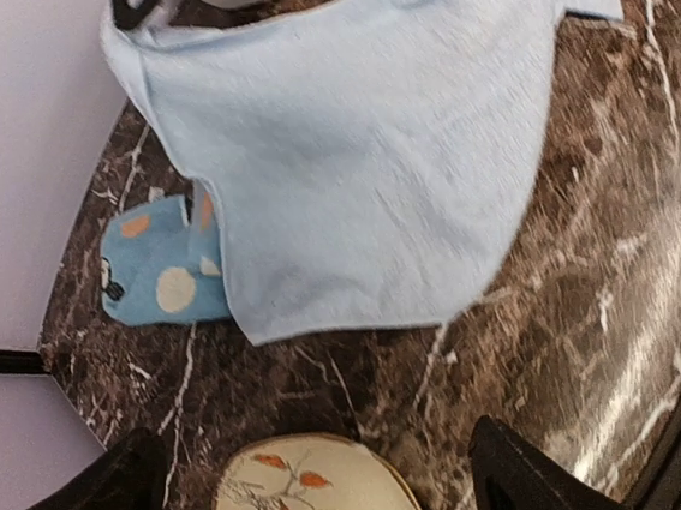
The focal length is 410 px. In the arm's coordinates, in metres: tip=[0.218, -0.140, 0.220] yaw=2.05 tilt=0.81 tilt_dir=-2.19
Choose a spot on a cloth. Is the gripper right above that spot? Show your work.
Cloth: pixel (360, 133)
Going straight down, the gripper lands at: (446, 378)
Error right in the picture ≈ -0.040 m
Error up in the picture ≈ 0.182 m
Picture right, in the arm's axes = (cos(yaw), sin(yaw)) = (cos(2.05), sin(2.05)) = (-0.461, 0.887)
Picture up, in the arm's axes = (-sin(yaw), cos(yaw)) = (-0.887, -0.461)
Move = error right × picture right + error up × picture up = -0.040 × (-0.461, 0.887) + 0.182 × (-0.887, -0.461) = (-0.143, -0.119) m
Target = tip + move = (0.218, -0.140) + (-0.143, -0.119) = (0.075, -0.259) m
Distance to move = √((-0.143)² + (-0.119)²) = 0.186 m
Lined up (within 0.02 m)? 0.186 ≥ 0.02, so no
